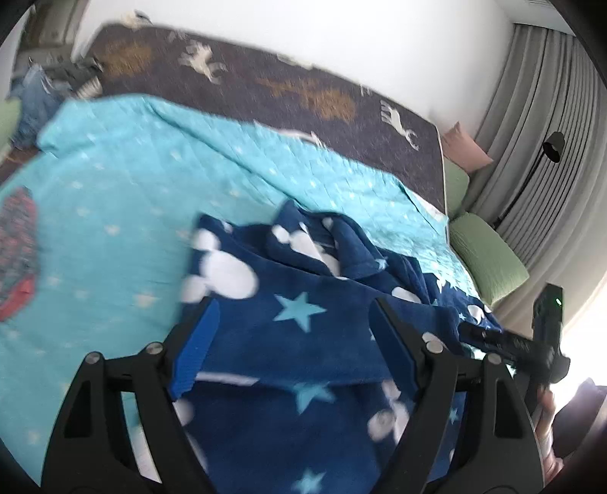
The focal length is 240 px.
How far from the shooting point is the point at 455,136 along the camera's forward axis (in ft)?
3.19

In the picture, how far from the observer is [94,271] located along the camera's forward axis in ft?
0.67

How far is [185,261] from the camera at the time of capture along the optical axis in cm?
25.2

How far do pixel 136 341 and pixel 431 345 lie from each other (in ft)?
0.73

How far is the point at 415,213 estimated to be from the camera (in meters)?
0.88

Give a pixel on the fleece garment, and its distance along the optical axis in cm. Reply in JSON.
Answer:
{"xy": [303, 327], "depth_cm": 22.3}

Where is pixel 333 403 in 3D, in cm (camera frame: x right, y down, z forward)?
(2.8, 13.9, 17.3)

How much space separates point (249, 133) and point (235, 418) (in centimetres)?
69.7

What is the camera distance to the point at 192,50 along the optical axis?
0.63m

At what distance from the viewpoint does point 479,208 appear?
3.716 ft

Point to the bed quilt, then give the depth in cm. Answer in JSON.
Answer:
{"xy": [112, 197], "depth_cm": 31.0}

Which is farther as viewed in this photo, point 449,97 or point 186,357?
point 449,97

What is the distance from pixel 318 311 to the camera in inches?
9.50

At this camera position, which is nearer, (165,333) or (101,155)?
(165,333)

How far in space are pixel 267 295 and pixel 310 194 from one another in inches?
17.82

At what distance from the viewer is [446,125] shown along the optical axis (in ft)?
3.68

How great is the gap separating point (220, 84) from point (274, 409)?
955 mm

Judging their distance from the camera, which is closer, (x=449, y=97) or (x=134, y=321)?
(x=134, y=321)

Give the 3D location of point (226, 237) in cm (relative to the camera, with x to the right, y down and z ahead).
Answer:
(-9.0, -1.1, 26.2)
